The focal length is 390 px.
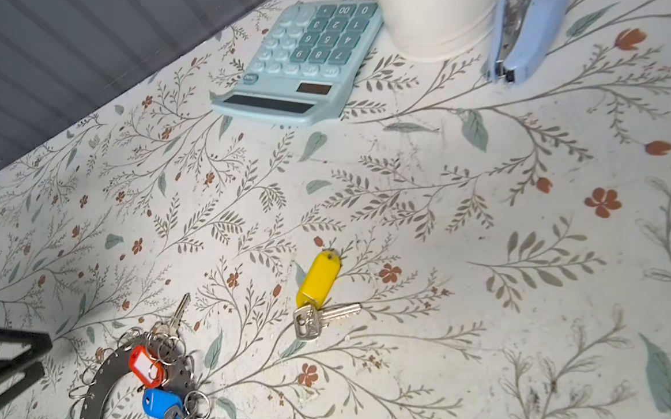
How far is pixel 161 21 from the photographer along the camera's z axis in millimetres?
491

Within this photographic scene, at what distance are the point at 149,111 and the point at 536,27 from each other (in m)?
0.418

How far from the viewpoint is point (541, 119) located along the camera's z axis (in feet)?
0.928

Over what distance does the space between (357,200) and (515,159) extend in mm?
111

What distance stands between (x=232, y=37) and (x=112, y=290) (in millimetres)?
305

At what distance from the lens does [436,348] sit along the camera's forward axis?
24.8cm

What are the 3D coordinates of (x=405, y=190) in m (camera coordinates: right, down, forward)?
(0.050, -0.012, 0.301)

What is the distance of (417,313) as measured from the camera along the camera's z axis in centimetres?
26.2

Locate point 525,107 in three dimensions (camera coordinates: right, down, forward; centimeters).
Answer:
(12.6, -6.3, 29.1)

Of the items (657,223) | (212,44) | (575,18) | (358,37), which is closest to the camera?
(657,223)

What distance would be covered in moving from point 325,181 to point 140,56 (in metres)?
0.365

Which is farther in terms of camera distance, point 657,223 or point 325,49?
point 325,49

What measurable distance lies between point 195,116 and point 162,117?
58mm

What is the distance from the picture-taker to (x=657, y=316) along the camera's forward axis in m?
0.217

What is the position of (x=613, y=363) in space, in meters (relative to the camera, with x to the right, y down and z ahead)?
(0.143, 0.076, 0.215)

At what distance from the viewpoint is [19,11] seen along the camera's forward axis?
443 mm

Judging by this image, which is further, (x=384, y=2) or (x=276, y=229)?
(x=276, y=229)

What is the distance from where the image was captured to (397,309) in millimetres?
267

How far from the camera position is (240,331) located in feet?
1.011

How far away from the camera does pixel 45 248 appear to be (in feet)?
1.540

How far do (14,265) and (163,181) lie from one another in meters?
0.281

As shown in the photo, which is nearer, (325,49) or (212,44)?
(325,49)

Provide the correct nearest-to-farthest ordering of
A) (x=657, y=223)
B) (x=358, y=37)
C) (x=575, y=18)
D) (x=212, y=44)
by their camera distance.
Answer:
1. (x=657, y=223)
2. (x=575, y=18)
3. (x=358, y=37)
4. (x=212, y=44)
